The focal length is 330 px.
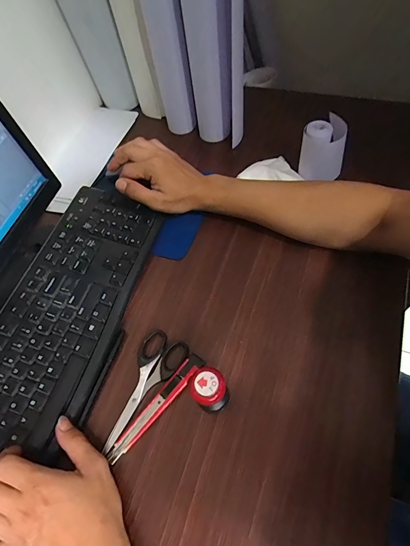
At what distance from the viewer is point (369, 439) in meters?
0.45

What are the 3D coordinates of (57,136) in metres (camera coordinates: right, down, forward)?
(-0.292, -0.270, 0.656)

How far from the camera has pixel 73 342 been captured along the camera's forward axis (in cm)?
41.3

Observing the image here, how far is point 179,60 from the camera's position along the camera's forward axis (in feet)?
1.66

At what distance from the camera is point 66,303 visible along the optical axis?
0.44 metres

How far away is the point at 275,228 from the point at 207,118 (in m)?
0.25

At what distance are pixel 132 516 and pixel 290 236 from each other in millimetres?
379

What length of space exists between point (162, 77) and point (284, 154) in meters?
0.24

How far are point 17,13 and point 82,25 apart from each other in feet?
0.30

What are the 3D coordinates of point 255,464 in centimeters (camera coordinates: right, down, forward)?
(5.6, 21.0, 36.6)

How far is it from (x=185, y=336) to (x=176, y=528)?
0.20 metres

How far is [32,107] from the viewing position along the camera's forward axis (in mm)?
607

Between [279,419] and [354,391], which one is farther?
[354,391]

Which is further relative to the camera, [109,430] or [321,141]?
[321,141]

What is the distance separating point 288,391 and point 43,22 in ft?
2.14

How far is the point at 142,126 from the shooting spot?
26.16 inches

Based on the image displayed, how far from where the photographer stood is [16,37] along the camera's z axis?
1.667 feet

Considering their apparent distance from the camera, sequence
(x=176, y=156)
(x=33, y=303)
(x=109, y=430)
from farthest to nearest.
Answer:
(x=176, y=156) → (x=33, y=303) → (x=109, y=430)

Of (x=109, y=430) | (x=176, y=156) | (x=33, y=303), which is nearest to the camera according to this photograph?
(x=109, y=430)

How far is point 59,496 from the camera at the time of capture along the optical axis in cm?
30.3

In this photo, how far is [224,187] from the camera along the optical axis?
0.48m

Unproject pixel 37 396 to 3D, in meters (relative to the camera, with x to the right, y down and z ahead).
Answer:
(-0.193, 0.143, 0.383)

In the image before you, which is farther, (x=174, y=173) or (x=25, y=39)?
(x=25, y=39)
